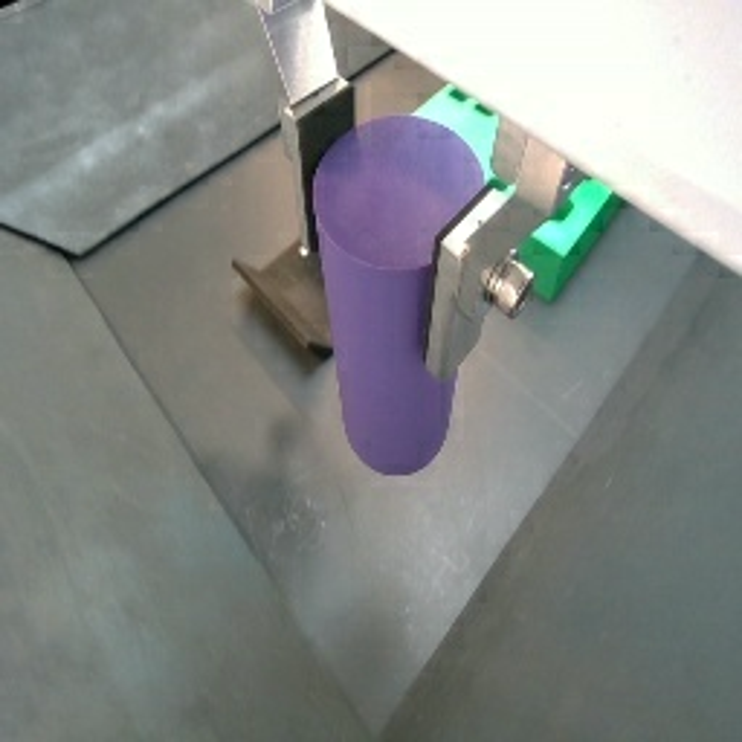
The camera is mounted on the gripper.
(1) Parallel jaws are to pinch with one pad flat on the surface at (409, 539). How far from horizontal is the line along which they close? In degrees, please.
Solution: Around 90°.
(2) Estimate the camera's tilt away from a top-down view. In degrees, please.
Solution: Around 37°.
